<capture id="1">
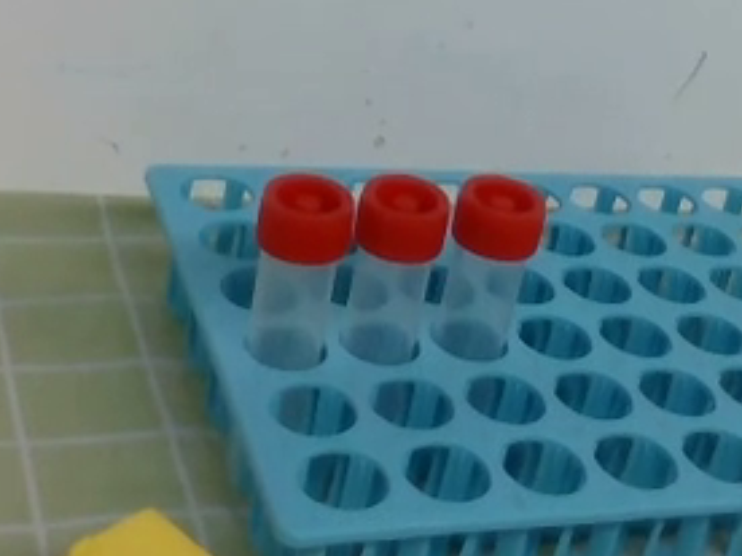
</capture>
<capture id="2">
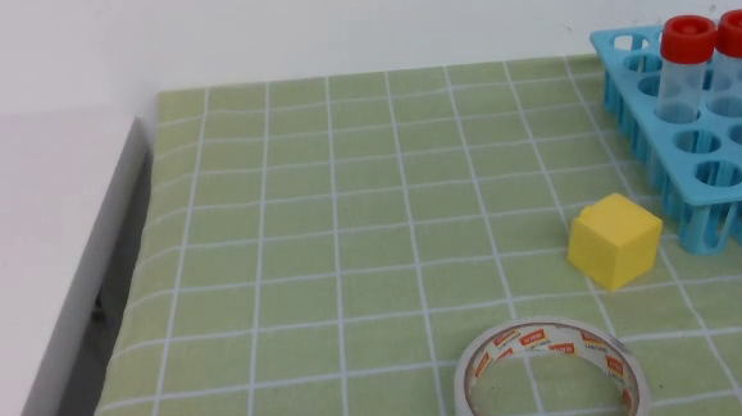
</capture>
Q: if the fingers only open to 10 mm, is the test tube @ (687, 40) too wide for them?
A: yes
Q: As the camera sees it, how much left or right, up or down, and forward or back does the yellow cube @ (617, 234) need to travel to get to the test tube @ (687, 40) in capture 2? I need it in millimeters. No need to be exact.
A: 43 right; 114 up; 10 forward
